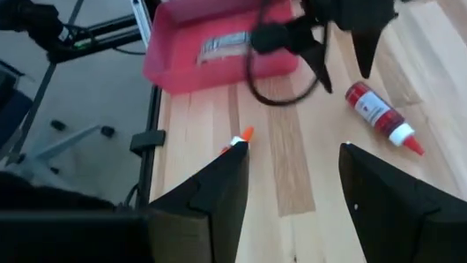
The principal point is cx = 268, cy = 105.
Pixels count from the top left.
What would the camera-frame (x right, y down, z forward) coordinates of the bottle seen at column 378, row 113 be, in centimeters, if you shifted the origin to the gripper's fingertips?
12.8, -0.9, 25.1

